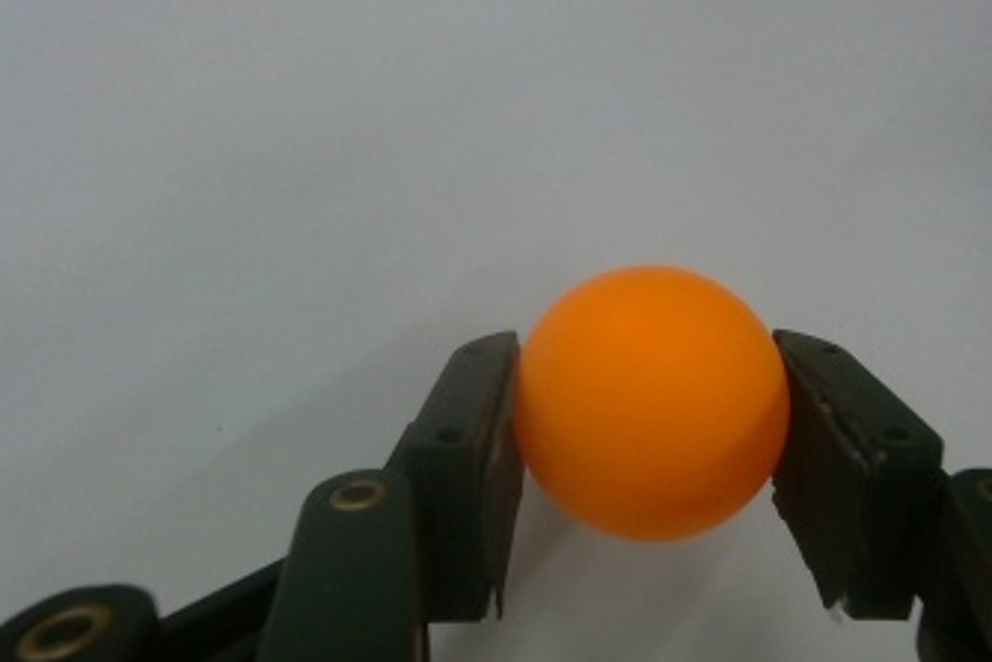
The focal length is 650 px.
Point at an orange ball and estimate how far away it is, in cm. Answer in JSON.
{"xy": [654, 405], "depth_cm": 7.5}
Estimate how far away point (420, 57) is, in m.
0.18
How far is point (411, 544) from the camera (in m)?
0.06
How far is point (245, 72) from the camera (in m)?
0.17
